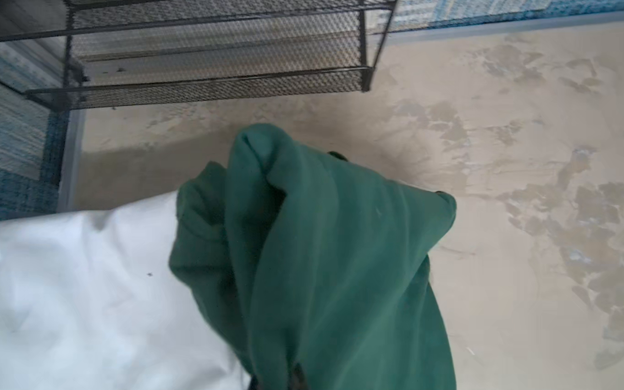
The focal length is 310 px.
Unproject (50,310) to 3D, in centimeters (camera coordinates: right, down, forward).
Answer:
(-22.7, 9.4, 24.1)

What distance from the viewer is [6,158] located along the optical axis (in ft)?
1.112

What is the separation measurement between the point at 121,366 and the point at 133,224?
4.36 inches

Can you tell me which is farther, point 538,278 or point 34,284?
point 538,278

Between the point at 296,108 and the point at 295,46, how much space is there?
8.1 cm

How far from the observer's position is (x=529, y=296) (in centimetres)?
33.3

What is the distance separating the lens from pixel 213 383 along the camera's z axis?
0.798 ft

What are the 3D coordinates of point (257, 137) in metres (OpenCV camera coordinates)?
(-0.019, -0.018, 0.100)

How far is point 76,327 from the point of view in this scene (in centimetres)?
24.0

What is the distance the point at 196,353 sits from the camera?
0.248m

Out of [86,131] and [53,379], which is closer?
[53,379]

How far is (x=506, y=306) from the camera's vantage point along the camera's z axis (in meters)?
0.331

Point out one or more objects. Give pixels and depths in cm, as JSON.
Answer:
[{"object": "white cotton shirt", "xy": [81, 338], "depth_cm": 23.9}]

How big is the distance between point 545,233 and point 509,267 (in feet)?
0.165

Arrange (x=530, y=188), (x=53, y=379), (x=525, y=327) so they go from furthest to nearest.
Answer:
(x=530, y=188) > (x=525, y=327) > (x=53, y=379)

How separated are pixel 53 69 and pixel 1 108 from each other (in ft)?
0.288

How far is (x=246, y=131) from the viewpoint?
0.100 meters

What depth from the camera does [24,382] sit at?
228 millimetres
